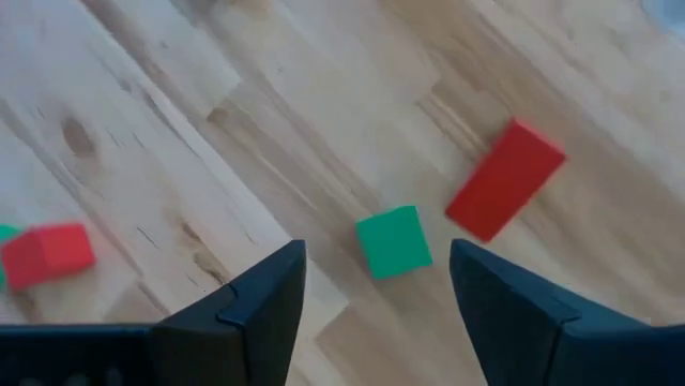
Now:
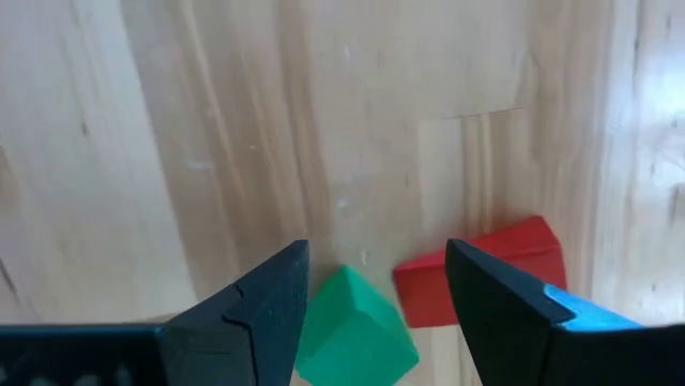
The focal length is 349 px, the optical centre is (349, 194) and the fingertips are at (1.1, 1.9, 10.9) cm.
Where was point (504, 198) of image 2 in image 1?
[480, 124]
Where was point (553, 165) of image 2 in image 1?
[496, 84]
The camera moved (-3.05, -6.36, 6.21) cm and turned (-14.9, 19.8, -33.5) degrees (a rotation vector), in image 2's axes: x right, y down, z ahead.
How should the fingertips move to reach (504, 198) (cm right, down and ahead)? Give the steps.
Same point in image 1: (480, 124)
Lens distortion: small
Corrected for the turn = (480, 124) rotated by (14.9, -19.8, 33.5) degrees = (405, 88)
Shift in y = 88 - 198 = -110 px
Pixels from centre = 88 - 194 = -106 px
Depth = (focal length * move down - pixels from centre * move ahead) / shift = (349 * (-6.36) - (-106) * 6.21) / (-110) = (-2219.64 - (-658.26)) / (-110) = -1561.38 / (-110) = 14.2 cm
Right of the camera = (x - centre x) * depth / focal length = (504 - 349) * 14.2 / 349 = 6.3 cm
Down from the camera = (y - centre y) * depth / focal length = (198 - 194) * 14.2 / 349 = 0.2 cm
From the fingertips = (right, down, depth) - fingertips = (6.3, 0.2, 14.2) - (1.1, 1.9, 10.9) = (5.2, -1.7, 3.3) cm
Would closing now pinch that exact spot? no
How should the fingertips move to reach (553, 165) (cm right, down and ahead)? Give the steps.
Same point in image 1: (496, 84)
Lens distortion: small
Corrected for the turn = (496, 84) rotated by (14.9, -19.8, 33.5) degrees = (440, 65)
Shift in x = 440 - 553 = -113 px
Pixels from centre = 440 - 349 = 91 px
Depth = (focal length * move right - pixels from centre * move ahead) / shift = (349 * (-3.05) - 91 * 6.21) / (-113) = (-1064.45 - 565.11) / (-113) = -1629.56 / (-113) = 14.4 cm
Right of the camera = (x - centre x) * depth / focal length = (553 - 349) * 14.4 / 349 = 8.4 cm
Down from the camera = (y - centre y) * depth / focal length = (165 - 194) * 14.4 / 349 = -1.2 cm
From the fingertips = (right, down, depth) - fingertips = (8.4, -1.2, 14.4) - (1.1, 1.9, 10.9) = (7.3, -3.1, 3.5) cm
Would closing now pinch that exact spot? no
